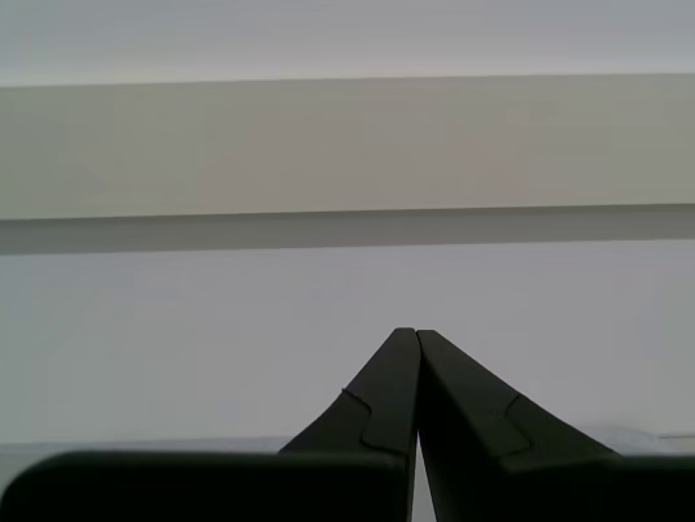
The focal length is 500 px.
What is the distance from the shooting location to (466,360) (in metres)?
0.088

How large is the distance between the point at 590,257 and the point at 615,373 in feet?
0.463

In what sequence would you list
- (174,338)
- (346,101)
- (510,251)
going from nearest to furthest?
(346,101) → (510,251) → (174,338)

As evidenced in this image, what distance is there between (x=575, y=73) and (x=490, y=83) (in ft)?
0.264

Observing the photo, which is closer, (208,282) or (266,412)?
(208,282)

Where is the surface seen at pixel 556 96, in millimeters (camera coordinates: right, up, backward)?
(172, 134, -402)

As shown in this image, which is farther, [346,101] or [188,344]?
[188,344]

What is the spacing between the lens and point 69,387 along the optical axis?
22.15 inches

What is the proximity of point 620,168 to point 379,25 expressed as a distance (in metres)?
0.240

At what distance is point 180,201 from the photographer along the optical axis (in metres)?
0.446

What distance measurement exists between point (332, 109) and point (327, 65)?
0.147 ft

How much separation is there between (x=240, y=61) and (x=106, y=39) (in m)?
0.113

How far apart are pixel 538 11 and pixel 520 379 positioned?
0.364 metres

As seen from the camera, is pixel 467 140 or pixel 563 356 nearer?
pixel 467 140

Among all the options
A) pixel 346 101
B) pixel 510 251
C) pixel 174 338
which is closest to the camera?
pixel 346 101

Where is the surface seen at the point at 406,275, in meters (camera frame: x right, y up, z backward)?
(0.060, -0.015, -0.506)

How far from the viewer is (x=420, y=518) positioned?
0.481m

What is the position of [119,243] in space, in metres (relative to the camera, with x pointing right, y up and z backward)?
(-0.224, 0.017, -0.504)

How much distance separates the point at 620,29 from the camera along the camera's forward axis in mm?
408

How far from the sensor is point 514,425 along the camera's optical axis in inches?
2.50

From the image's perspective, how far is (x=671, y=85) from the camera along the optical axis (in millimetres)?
396

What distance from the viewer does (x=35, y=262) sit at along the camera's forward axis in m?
0.514

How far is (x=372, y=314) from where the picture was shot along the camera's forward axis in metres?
0.522
